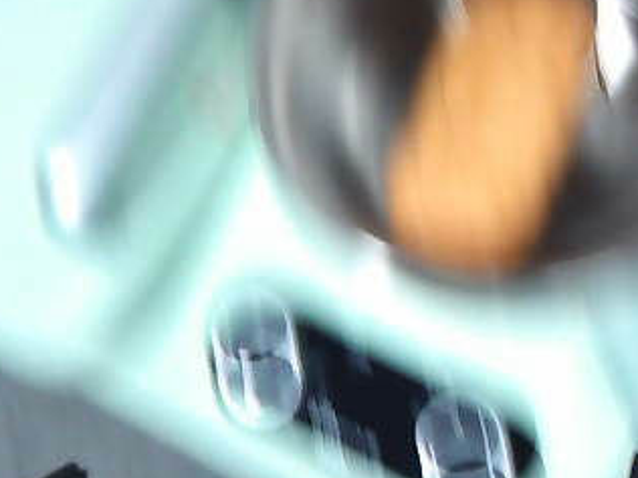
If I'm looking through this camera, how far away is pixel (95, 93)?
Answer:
around 29.7 cm
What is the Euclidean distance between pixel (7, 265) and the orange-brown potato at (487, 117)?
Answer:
around 18.7 cm
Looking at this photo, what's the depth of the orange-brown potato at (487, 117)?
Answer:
around 25.4 cm
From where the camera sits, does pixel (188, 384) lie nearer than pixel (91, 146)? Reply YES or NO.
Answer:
NO
